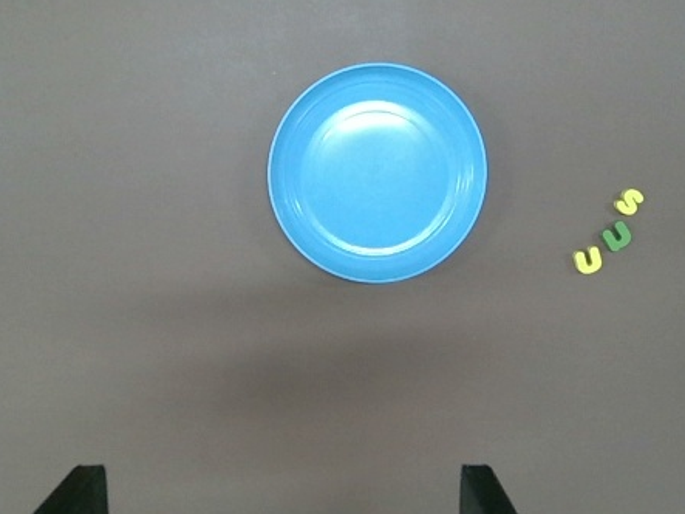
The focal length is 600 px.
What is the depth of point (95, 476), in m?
0.143
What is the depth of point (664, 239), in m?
0.579
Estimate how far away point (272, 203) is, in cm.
56.7
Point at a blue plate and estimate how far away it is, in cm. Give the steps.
Location: (378, 155)
Endpoints: (268, 173), (486, 173)
Size in the image = 486 − 268 = 218 px
Actual size ≈ 19.7 cm
Distance = focal length × actual size ÷ size in the image = 600 × 19.7 ÷ 218 = 54.2 cm
